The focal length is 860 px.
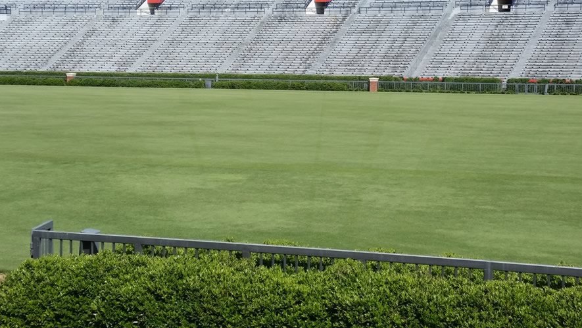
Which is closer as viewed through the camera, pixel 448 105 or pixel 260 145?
pixel 260 145

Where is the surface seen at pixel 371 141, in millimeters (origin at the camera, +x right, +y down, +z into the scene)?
(2224, -630, 23669)

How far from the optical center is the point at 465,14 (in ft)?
196

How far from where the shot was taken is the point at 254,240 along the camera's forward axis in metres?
12.1

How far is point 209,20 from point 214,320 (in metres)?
57.9

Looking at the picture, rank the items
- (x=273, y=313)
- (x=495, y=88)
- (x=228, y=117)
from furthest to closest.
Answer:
(x=495, y=88)
(x=228, y=117)
(x=273, y=313)

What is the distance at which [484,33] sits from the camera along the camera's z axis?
56.6m

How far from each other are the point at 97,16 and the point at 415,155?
165 ft

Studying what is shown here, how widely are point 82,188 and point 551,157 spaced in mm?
11037

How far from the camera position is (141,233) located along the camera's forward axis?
1242cm

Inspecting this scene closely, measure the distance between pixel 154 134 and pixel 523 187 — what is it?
11.9 meters

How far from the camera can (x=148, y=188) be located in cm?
1612

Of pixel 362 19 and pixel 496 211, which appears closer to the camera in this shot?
pixel 496 211

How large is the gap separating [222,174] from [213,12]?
49308mm

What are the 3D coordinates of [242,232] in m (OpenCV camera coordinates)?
(-0.71, 1.00, 12.75)

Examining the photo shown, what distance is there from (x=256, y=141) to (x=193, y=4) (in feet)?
149

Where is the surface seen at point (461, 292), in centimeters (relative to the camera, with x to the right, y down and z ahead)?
(147, 110, 747)

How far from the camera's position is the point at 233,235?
12440 mm

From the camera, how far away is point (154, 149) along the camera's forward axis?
21.3 m

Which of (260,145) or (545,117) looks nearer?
(260,145)

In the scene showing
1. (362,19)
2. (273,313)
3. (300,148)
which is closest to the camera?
(273,313)

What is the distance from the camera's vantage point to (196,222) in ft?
43.9

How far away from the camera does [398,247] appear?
11742mm
